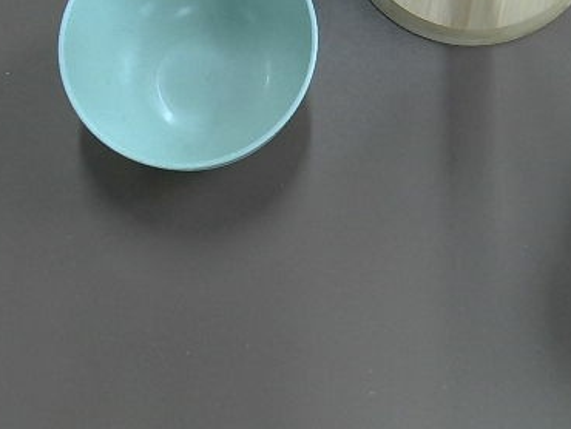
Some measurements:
Q: Find the depth of the surface at 459,354. Give it in cm.
A: about 39.0 cm
Q: At what distance from the camera does the surface at 388,162 appear? Give it in cm.
A: about 41.1 cm
Q: How much is the distance from the surface at 459,354 to the surface at 341,53? Give it in cm.
A: about 18.5 cm
Q: Depth estimate for the surface at 17,135, please. Give it in cm.
A: about 42.5 cm
